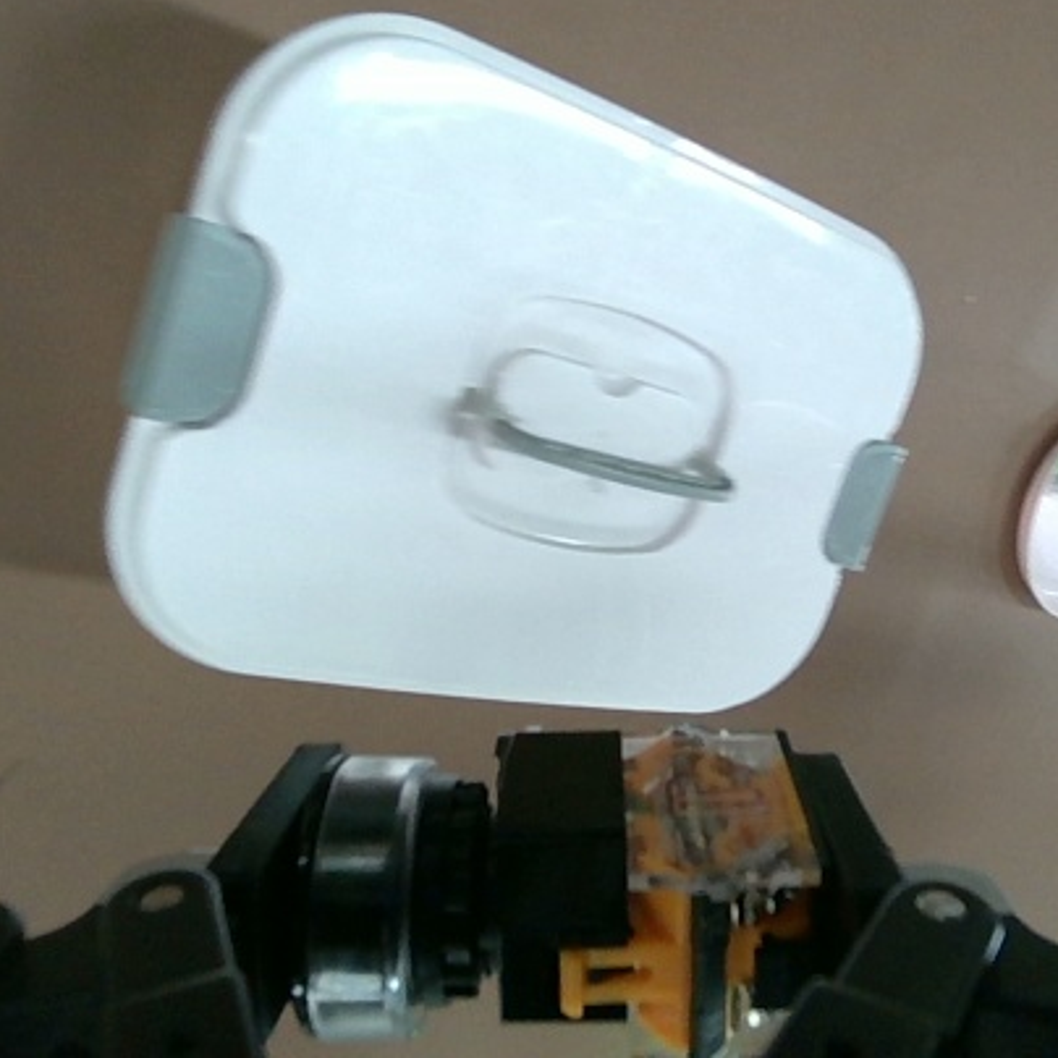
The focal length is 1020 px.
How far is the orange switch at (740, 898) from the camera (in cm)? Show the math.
Real size ≈ 2.4 cm
Endpoints: (630, 864), (810, 921)
Size in the image = √((810 - 630)² + (921 - 864)²) = 189 px
Distance = focal length × real size / size in the image = 1020 × 2.4 / 189 = 13.0 cm
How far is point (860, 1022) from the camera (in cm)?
8.5
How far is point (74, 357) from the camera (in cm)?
44.1
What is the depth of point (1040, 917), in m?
1.001
